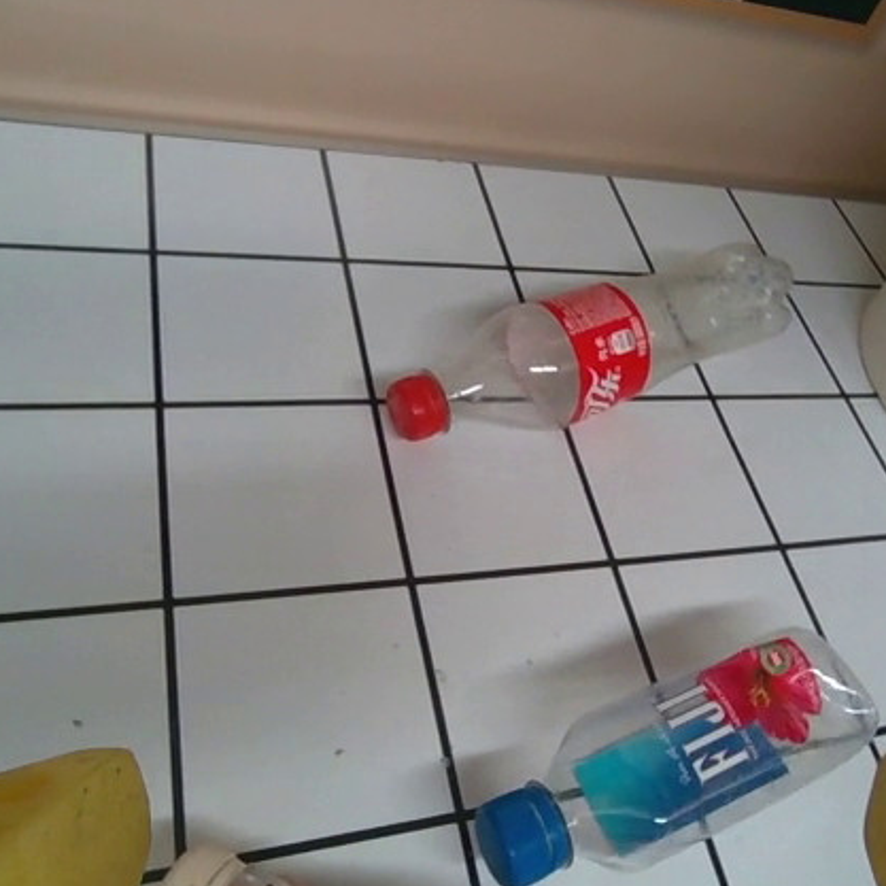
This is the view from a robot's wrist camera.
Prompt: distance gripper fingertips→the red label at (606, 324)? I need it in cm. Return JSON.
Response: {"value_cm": 34.0}

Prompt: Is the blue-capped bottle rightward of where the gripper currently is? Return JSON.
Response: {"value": true}

